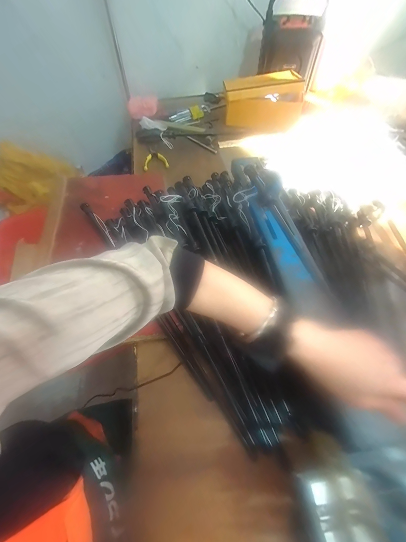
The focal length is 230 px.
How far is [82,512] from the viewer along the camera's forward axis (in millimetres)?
207

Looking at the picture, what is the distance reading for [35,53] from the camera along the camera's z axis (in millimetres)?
659

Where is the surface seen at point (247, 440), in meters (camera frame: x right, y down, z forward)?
(0.071, 0.266, 0.365)

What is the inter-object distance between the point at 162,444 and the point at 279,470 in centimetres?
18.1

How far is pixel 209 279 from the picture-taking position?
25.5 cm

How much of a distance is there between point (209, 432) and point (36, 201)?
1291 mm

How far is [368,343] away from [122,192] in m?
0.691

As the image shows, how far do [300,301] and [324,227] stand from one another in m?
0.256

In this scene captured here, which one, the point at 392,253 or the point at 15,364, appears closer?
the point at 15,364

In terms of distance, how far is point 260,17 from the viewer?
2.904 feet

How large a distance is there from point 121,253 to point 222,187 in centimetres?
40.9

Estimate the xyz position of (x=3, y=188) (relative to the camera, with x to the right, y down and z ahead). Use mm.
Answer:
(-913, -378, 1061)

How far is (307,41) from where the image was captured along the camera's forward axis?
3.066 ft

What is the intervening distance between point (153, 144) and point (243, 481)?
998mm

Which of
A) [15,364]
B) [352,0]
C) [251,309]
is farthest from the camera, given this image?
[352,0]

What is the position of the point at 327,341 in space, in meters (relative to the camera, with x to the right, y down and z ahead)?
(0.145, 0.081, 0.269)

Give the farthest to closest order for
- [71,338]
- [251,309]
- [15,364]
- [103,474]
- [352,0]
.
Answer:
[352,0]
[103,474]
[251,309]
[71,338]
[15,364]

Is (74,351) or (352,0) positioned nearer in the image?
(74,351)

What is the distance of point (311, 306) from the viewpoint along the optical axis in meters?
0.424

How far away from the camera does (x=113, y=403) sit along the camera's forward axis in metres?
0.525

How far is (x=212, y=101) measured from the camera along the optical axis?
1.051 metres

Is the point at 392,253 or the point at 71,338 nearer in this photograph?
the point at 71,338

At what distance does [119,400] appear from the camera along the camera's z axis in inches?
20.87
